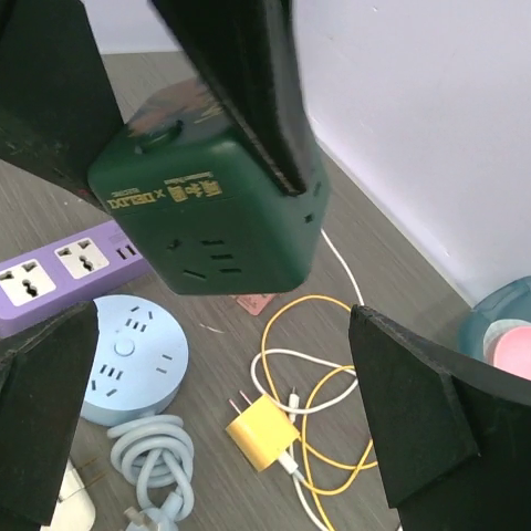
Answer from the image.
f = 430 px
Since the dark green adapter won't move, the purple power strip must go to the right in the image to meet it.
Toward the yellow plug, the dark green adapter must move in the image in this vertical direction: down.
The answer for where the yellow plug is vertically in the image relative to the purple power strip is down.
In the image, the sideways direction away from the yellow plug for the gripper is left.
the depth move for the dark green adapter to reach the yellow plug, relative to the camera, is farther
Along the camera's depth axis, the purple power strip relative to the dark green adapter is farther.
